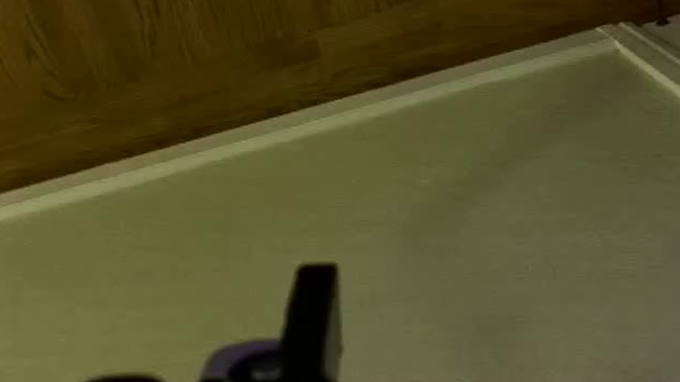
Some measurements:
Question: Camera distance of the surface at 146,134? Report lengths in m. Reply in plain English.
Answer: Measured from the camera, the surface at 146,134 is 1.51 metres away.

Question: Guess how far the surface at 122,79 is from the lens. Report lengths in m. Reply in plain English.
Answer: The depth of the surface at 122,79 is 1.47 metres.

Question: What's the distance from my viewpoint to the surface at 106,60? Report lengths in m. Reply in plain English.
Answer: The photo places the surface at 106,60 at a depth of 1.46 metres.

Question: Checking: how far is the surface at 146,134 from the surface at 106,60? Report lengths in m. Reply in plain English.
Answer: In the real scene, the surface at 146,134 and the surface at 106,60 are separated by 0.15 metres, point to point.

Question: How much distance separates the camera from the surface at 308,217? Report lengths in m. Reply in plain English.
Answer: The surface at 308,217 has a depth from the camera of 1.06 metres.

